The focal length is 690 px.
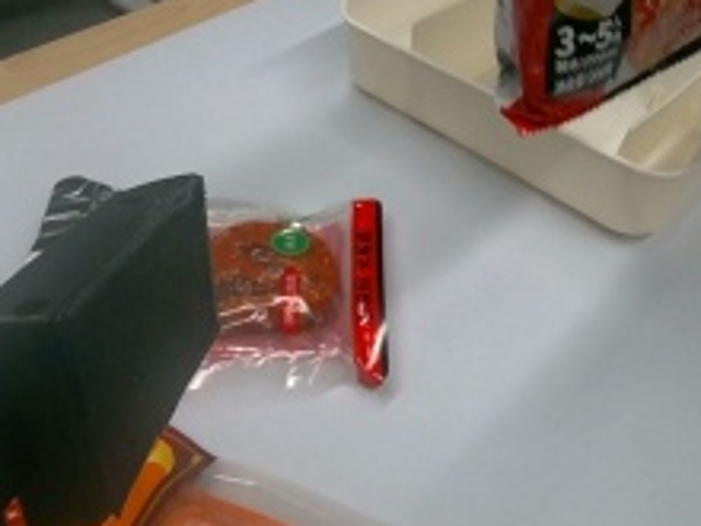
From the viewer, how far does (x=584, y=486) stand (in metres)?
0.258

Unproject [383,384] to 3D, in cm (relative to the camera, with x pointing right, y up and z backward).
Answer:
(1.5, -5.0, -29.0)

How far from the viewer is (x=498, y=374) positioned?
293 mm

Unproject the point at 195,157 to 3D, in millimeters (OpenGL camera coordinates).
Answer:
(-82, 57, -389)

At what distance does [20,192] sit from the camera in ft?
1.207

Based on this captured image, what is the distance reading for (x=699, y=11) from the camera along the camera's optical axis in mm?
257

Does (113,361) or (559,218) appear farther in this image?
(559,218)

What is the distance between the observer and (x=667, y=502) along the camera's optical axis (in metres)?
0.253

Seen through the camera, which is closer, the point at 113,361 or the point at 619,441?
the point at 113,361

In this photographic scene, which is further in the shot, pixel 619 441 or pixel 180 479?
pixel 619 441

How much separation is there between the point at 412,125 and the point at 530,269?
126 millimetres

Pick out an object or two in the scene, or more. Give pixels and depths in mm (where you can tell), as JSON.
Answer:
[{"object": "cream tray", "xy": [403, 11]}, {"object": "red strip", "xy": [297, 288], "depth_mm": 298}]

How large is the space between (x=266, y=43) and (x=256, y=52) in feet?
0.045

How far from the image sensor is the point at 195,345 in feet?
0.308

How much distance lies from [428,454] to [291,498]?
5.4 cm

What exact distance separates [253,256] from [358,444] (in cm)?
9.5

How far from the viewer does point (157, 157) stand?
1.274 feet

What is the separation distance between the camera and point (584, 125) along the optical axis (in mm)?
411
